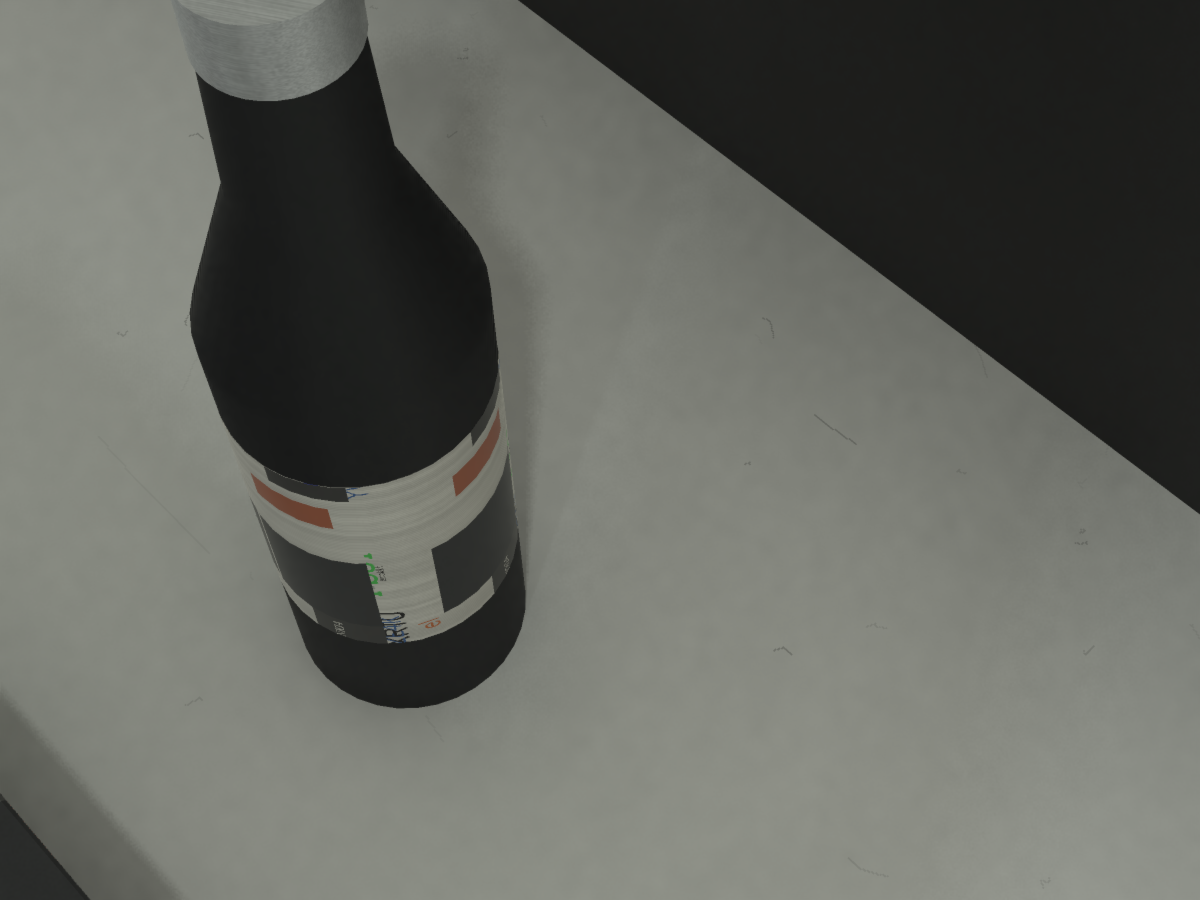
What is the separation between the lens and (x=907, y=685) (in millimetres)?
470

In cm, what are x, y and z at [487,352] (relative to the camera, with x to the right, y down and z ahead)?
(-2.3, -2.0, 36.8)

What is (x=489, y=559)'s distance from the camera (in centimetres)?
42.5

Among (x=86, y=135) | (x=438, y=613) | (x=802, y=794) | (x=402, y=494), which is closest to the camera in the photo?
(x=402, y=494)

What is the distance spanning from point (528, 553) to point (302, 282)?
0.18 m

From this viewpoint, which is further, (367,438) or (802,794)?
(802,794)

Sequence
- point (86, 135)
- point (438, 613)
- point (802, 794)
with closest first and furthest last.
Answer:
point (438, 613) < point (802, 794) < point (86, 135)

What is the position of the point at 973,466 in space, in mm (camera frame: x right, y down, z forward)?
(102, 5, 502)

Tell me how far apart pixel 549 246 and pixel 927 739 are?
184 millimetres

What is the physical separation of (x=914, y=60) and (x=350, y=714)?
0.718 ft

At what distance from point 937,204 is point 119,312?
9.28 inches

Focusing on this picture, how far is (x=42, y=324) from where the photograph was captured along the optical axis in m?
0.53

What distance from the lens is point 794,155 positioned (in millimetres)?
530

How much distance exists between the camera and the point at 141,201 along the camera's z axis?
0.55 meters

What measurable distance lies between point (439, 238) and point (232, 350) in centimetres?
4.5

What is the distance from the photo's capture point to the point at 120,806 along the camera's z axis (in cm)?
45.6

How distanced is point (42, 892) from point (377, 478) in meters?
0.12

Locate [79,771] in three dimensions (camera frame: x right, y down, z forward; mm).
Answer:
(-131, 81, 461)

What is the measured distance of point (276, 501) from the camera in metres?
0.39

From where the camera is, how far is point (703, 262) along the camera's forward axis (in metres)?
0.54

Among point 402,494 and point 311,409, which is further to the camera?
point 402,494

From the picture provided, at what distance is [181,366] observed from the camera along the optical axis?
523 millimetres
